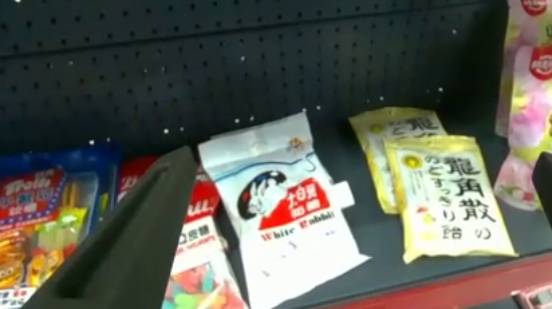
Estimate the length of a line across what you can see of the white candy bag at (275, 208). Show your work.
Physical span ≈ 12.4 cm
Endpoints: (233, 227), (333, 183)
Apparent span = sqrt((333 - 233)^2 + (227 - 183)^2) = 109 px
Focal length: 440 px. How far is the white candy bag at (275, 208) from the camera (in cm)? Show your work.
Distance = focal length * physical span / apparent span = 440 * 12.4 / 109 = 50.1 cm
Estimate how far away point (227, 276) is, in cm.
46.0
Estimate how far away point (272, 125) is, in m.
0.553
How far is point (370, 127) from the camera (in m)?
0.626
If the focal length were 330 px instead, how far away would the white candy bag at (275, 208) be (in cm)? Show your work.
Distance = focal length * physical span / apparent span = 330 * 12.4 / 109 = 37.5 cm
